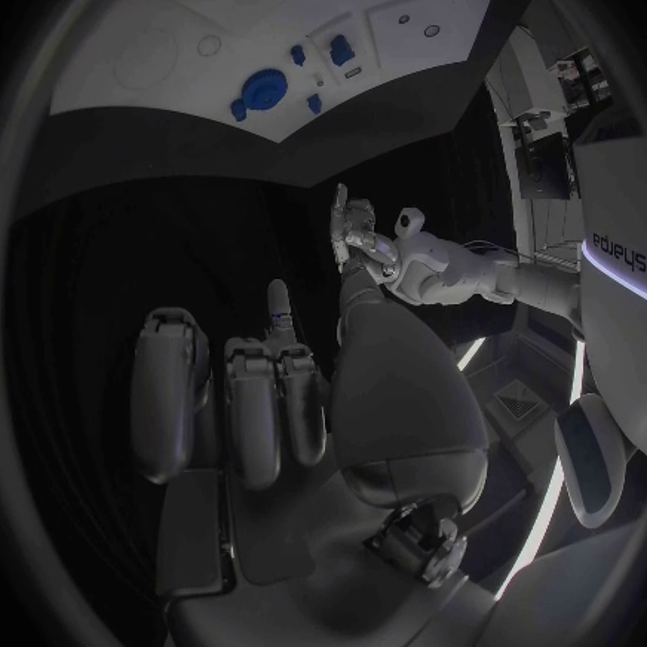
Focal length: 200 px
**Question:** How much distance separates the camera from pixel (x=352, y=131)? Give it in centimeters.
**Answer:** 40.6 centimeters

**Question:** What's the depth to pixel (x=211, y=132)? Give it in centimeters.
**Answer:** 22.7 centimeters

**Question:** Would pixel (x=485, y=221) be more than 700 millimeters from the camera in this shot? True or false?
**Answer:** true

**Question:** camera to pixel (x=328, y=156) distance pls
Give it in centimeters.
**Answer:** 52.5 centimeters

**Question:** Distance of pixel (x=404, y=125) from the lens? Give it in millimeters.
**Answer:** 420 millimeters

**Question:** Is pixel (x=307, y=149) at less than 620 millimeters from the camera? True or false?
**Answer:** true

